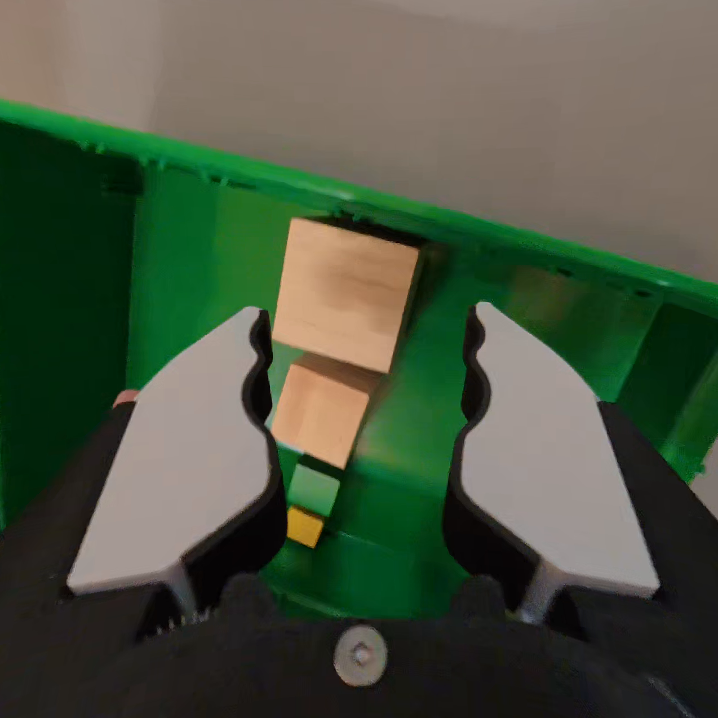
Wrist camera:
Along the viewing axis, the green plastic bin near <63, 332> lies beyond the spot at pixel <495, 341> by 119 mm.
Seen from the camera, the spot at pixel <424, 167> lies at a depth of 205 mm.
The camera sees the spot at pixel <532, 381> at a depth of 95 mm.
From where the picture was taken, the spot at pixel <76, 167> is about 202 mm away.
